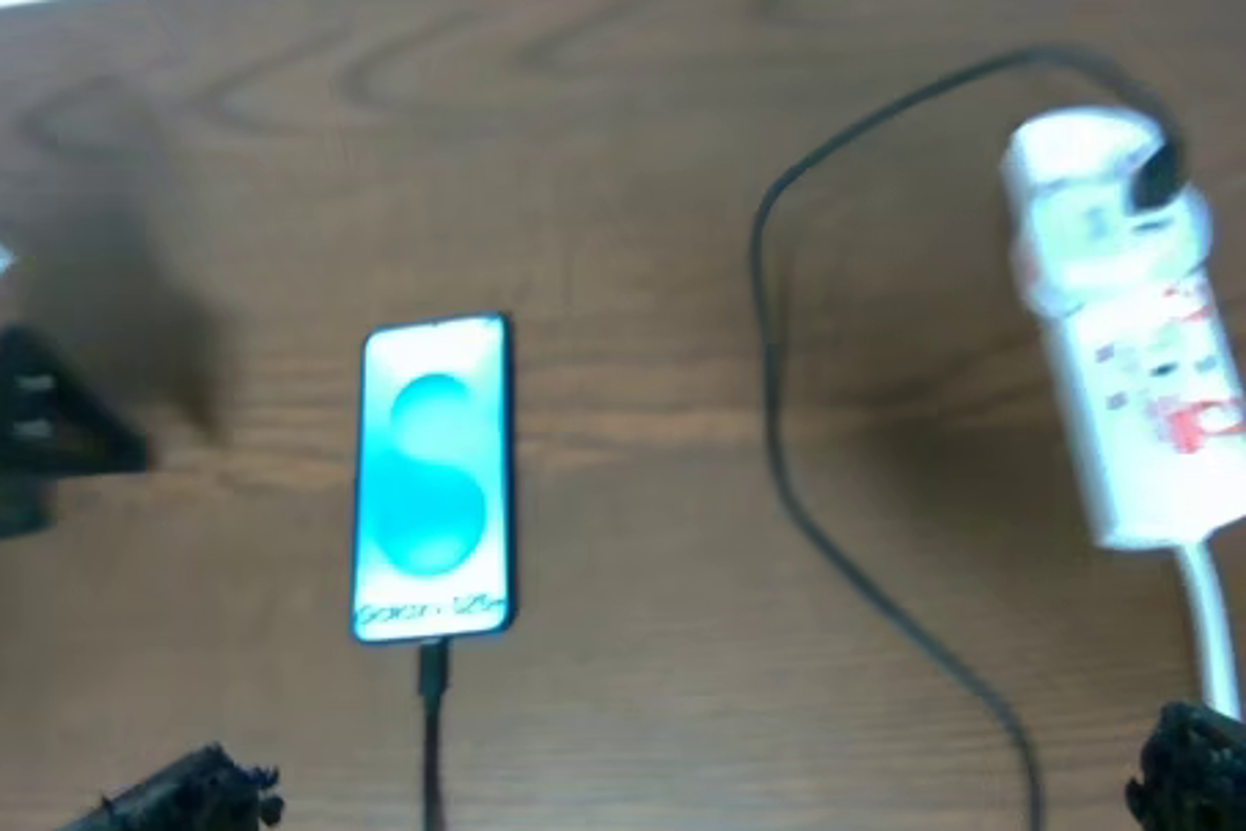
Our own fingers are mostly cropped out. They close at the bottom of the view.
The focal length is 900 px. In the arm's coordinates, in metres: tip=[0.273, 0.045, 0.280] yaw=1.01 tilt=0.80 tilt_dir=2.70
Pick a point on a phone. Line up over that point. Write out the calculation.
Phone: pixel (433, 573)
Spot straight below the gripper: (749, 817)
Error right in the picture ≈ -0.139 m
Error up in the picture ≈ 0.101 m
Picture right, in the arm's axes = (cos(yaw), sin(yaw)) = (cos(1.01), sin(1.01)) = (0.532, 0.847)
Picture up, in the arm's axes = (-sin(yaw), cos(yaw)) = (-0.847, 0.532)
Move = error right × picture right + error up × picture up = -0.139 × (0.532, 0.847) + 0.101 × (-0.847, 0.532) = (-0.159, -0.064) m
New position = tip + move = (0.273, 0.045) + (-0.159, -0.064) = (0.114, -0.019) m
Distance to move = √((-0.159)² + (-0.064)²) = 0.171 m
Lined up already (within 0.02 m)? 0.171 ≥ 0.02, so no
